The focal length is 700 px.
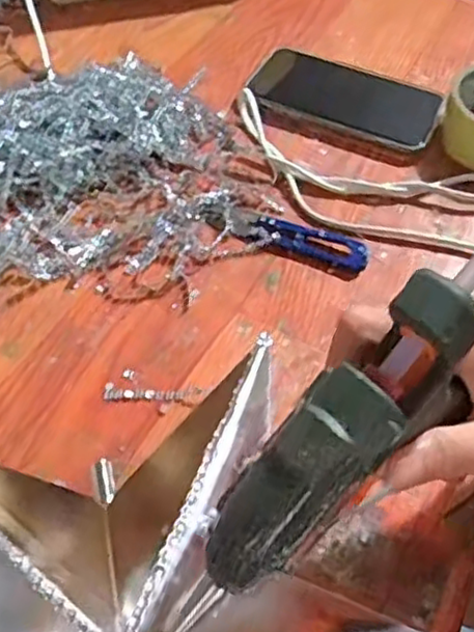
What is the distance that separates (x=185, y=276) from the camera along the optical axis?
0.449 metres

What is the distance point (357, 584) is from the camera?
343mm

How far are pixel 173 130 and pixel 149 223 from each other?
3.48 inches

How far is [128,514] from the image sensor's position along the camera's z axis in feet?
0.921

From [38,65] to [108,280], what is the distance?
240mm

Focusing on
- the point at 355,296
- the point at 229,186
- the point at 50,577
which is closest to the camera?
the point at 50,577

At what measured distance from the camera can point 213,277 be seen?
450mm

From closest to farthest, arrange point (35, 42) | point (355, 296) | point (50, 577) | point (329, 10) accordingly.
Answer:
point (50, 577) → point (355, 296) → point (35, 42) → point (329, 10)

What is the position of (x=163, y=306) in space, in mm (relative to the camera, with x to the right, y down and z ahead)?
(-45, -7, 437)

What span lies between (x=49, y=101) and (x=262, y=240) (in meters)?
0.198

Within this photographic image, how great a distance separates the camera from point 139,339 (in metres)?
0.422

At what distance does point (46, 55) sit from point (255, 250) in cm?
27.6

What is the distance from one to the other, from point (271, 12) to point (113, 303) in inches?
14.85

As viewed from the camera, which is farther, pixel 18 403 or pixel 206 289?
pixel 206 289

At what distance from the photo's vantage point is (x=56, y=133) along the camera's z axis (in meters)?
0.491

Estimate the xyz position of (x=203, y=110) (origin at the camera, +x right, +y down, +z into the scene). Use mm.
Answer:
(-26, -161, 537)

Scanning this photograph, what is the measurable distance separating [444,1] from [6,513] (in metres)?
0.635

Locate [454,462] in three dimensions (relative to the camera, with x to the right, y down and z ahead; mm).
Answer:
(74, 49, 242)

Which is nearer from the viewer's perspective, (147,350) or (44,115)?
(147,350)

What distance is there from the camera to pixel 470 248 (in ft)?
1.524

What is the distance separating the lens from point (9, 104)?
0.511m

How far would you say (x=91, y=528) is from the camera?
27.5 centimetres

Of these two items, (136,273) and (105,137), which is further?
(105,137)
